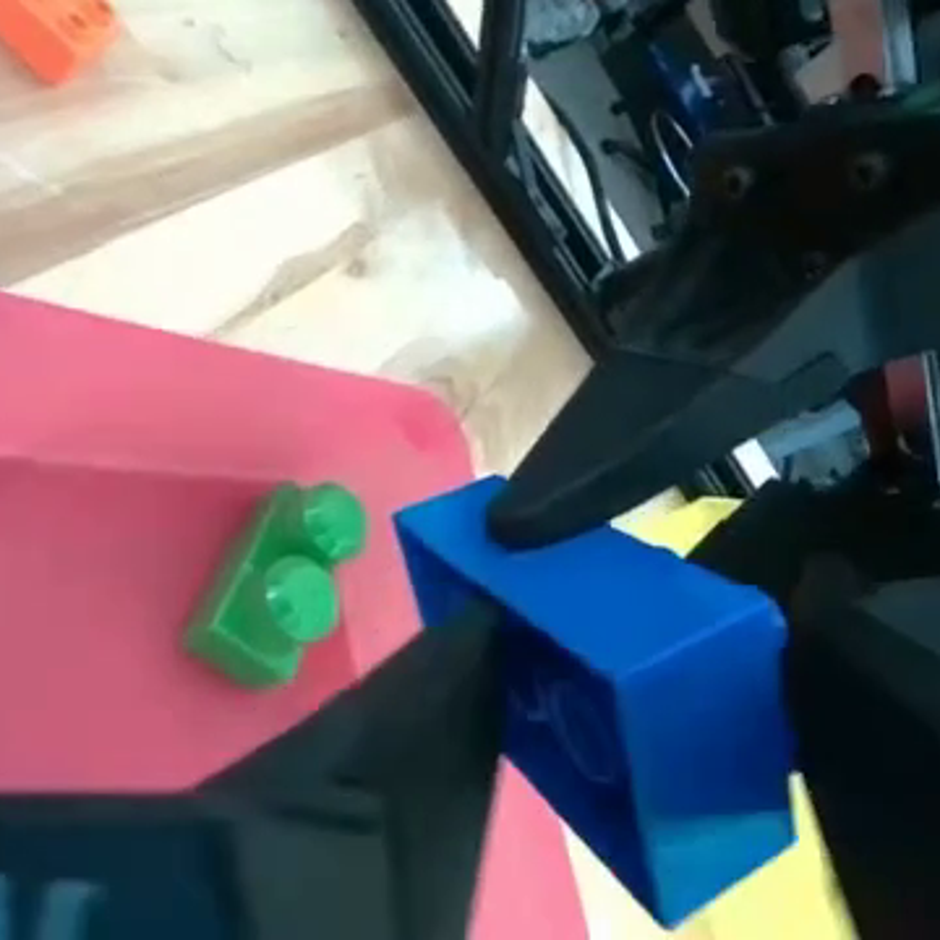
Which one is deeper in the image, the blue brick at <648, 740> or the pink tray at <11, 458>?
pink tray

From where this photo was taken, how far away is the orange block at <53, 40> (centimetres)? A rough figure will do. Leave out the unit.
29

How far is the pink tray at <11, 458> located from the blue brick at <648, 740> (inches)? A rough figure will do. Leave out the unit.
9

